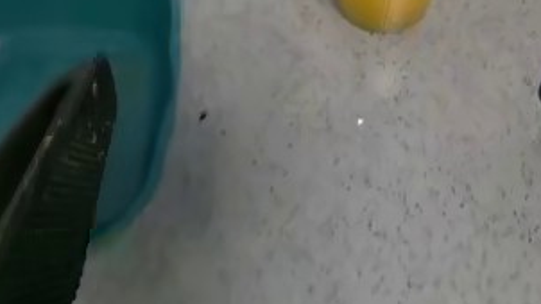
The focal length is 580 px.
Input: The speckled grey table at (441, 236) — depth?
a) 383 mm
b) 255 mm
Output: a
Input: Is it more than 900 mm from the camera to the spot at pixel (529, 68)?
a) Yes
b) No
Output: b
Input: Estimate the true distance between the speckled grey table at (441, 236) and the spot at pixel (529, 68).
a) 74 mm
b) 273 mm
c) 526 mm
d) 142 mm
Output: d
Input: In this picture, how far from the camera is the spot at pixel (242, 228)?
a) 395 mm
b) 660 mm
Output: a
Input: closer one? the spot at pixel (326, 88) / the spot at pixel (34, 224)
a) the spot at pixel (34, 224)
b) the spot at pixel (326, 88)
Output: a
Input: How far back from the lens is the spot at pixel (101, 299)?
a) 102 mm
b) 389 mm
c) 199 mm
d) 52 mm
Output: b
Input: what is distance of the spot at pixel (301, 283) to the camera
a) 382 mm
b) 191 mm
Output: a
